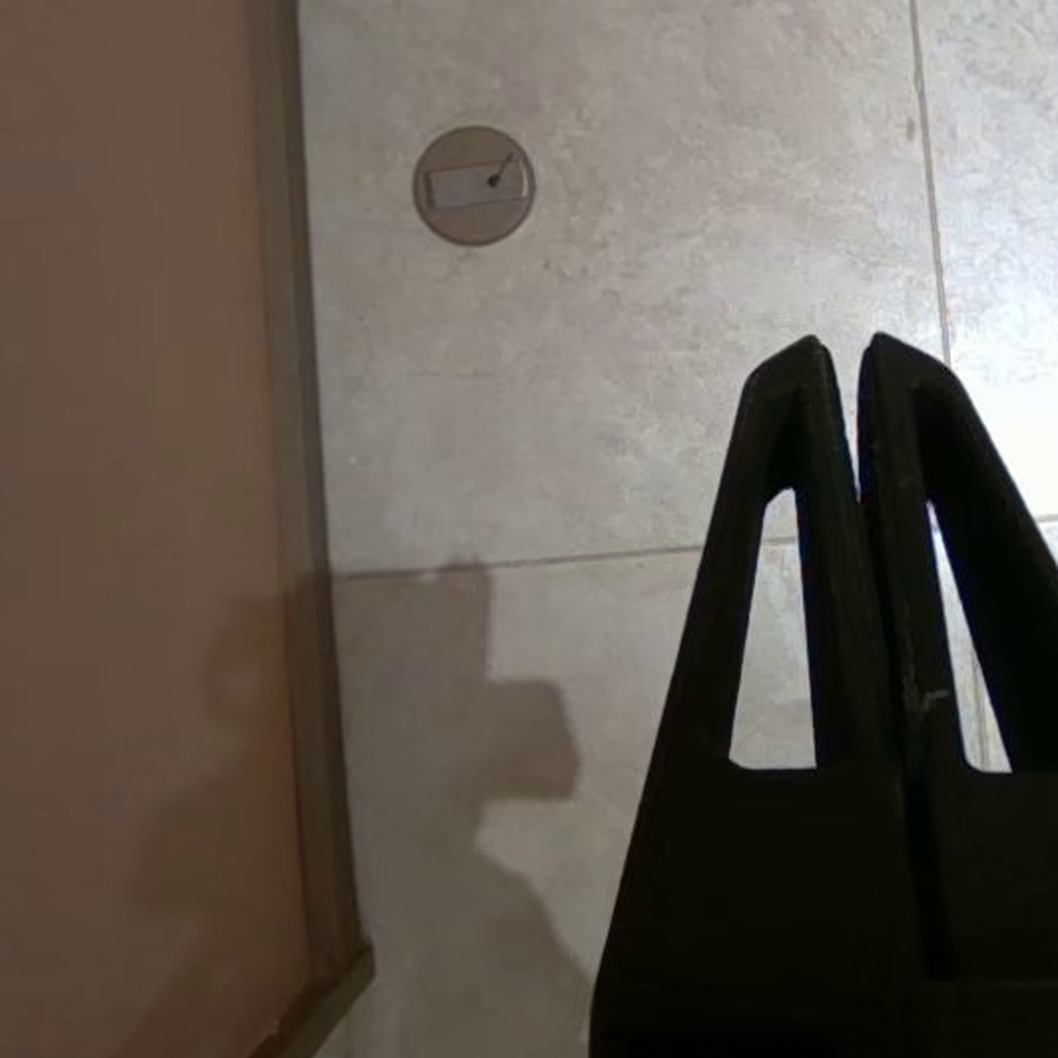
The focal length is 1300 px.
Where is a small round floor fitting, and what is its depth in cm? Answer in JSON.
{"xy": [477, 188], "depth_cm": 64.0}
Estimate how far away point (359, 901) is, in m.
0.605
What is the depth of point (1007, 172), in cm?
64.7
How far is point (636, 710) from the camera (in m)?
0.625
